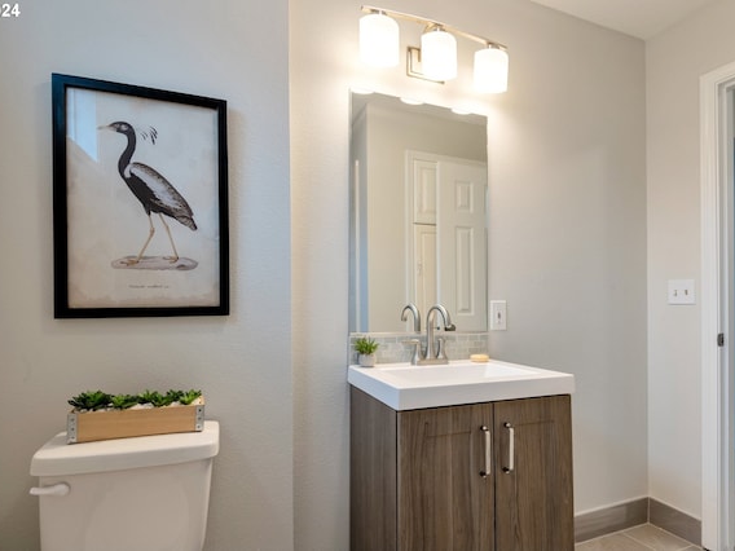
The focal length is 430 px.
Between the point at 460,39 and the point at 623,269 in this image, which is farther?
the point at 623,269

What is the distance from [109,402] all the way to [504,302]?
58.3 inches

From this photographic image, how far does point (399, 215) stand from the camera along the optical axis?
1.69 m

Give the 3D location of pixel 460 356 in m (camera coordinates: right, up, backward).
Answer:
(0.38, -0.34, -1.78)

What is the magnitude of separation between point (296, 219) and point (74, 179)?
66 cm

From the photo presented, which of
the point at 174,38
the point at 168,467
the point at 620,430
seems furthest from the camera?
the point at 620,430

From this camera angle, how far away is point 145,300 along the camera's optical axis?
1.28 m

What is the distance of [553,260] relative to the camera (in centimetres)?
199

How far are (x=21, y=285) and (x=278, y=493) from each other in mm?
959

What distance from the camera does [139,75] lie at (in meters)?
1.29

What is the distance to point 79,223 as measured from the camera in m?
1.23

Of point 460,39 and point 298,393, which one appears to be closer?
point 298,393

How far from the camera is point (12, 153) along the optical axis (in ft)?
3.88

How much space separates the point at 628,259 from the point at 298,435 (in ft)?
5.86

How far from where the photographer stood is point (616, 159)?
213 centimetres

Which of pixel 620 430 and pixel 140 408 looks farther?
pixel 620 430

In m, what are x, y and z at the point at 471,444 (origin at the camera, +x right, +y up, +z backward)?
(0.31, -0.50, -1.27)

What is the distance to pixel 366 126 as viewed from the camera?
165 cm

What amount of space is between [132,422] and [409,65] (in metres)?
1.55

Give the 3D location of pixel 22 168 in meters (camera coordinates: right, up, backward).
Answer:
(-0.94, 0.29, -1.19)

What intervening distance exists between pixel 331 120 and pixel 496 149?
746 mm

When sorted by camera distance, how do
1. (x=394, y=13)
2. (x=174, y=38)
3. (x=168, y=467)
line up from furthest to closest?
1. (x=394, y=13)
2. (x=174, y=38)
3. (x=168, y=467)

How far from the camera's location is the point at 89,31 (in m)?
1.25
